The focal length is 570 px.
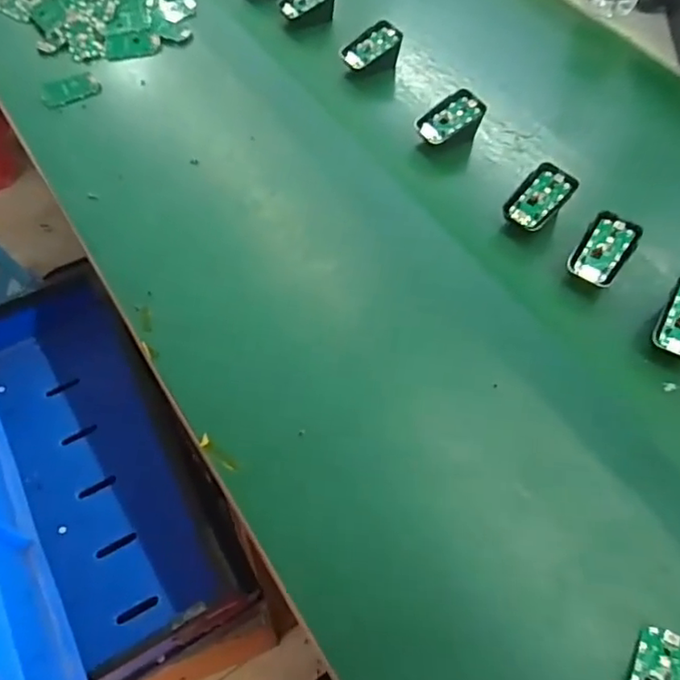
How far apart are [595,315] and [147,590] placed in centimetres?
51.9

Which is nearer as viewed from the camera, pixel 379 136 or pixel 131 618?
pixel 131 618

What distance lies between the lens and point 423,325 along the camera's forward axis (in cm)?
62.7

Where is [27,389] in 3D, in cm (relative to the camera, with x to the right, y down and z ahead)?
(-39.2, 6.2, 71.5)

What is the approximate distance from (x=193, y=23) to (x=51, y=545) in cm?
64.0

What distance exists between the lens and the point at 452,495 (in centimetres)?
57.2

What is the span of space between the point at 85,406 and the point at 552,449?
544 millimetres

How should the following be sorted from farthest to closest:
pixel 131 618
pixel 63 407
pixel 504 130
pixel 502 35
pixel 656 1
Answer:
pixel 502 35 → pixel 656 1 → pixel 63 407 → pixel 504 130 → pixel 131 618

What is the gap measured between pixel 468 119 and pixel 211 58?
32.5cm

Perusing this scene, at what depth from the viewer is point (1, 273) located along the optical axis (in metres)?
1.26

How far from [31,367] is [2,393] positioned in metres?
0.04

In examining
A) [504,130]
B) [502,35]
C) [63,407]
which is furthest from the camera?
[502,35]

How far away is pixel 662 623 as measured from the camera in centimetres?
38.1

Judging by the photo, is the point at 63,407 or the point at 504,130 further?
the point at 63,407

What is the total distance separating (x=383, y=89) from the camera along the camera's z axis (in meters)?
0.68

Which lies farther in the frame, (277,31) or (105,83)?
(277,31)

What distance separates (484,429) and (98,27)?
654 millimetres

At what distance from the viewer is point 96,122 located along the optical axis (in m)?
0.63

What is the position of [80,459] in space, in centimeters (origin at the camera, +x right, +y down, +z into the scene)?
(-30.5, 14.1, 67.0)

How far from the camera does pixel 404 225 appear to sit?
0.64 m

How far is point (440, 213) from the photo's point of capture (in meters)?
0.61

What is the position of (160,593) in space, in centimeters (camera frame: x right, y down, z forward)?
(-18.5, 26.1, 58.7)

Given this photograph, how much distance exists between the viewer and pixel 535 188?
1.816ft
